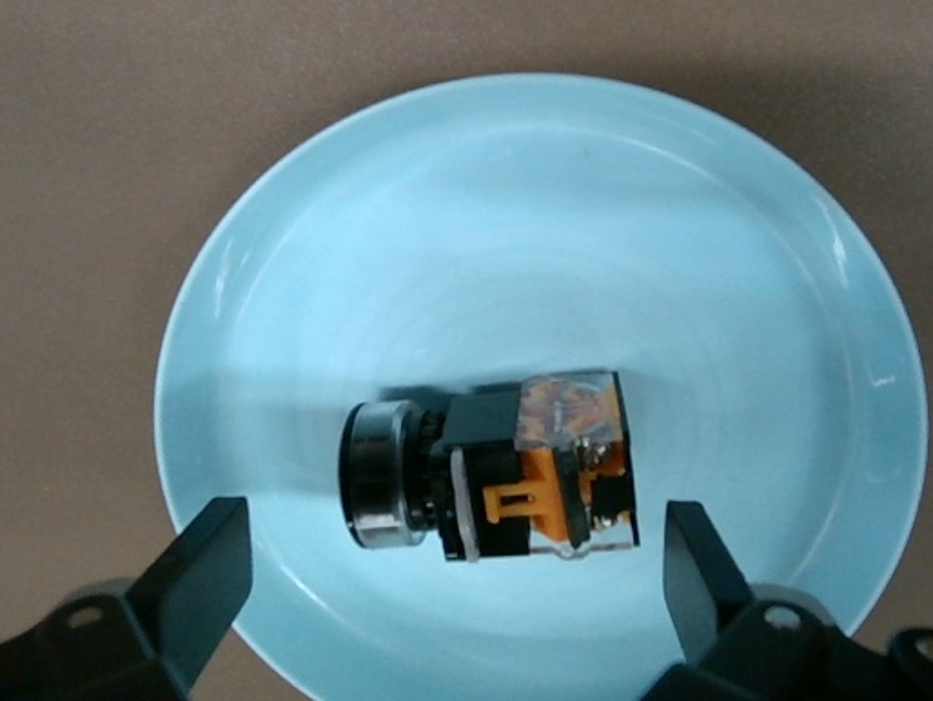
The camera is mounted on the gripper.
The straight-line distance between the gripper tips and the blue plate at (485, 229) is 73 mm.
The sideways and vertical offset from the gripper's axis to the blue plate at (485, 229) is 6 mm to the right and 72 mm up.
